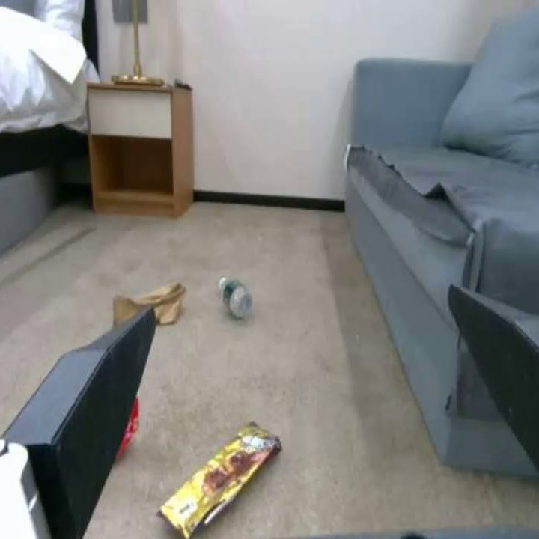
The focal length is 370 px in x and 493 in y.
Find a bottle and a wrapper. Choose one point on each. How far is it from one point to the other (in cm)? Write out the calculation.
Bottle: at (236, 297), depth ≈ 91.0 cm
Wrapper: at (222, 480), depth ≈ 51.9 cm
Offset across the image ≈ 16.9 cm
Depth offset = 91.0 − 51.9 = 39.1 cm
Total distance = √(offset across the image² + depth offset²) = √(16.9² + 39.1²) = 42.6 cm
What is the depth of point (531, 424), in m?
0.092
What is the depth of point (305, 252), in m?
1.400
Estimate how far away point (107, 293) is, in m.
1.033
